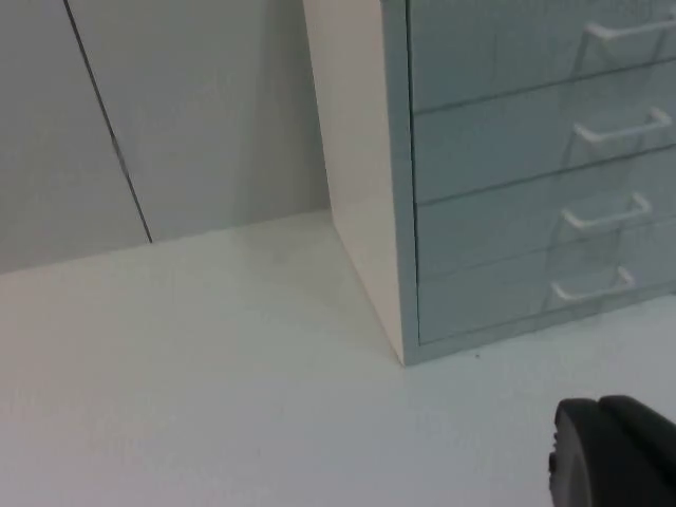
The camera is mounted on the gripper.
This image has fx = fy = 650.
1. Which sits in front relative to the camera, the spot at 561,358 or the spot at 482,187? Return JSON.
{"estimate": "spot at 482,187"}
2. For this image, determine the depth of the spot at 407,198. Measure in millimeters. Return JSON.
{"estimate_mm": 468}
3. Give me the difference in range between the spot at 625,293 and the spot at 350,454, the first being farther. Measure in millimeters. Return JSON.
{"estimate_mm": 94}
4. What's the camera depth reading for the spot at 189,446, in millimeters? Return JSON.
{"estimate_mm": 533}
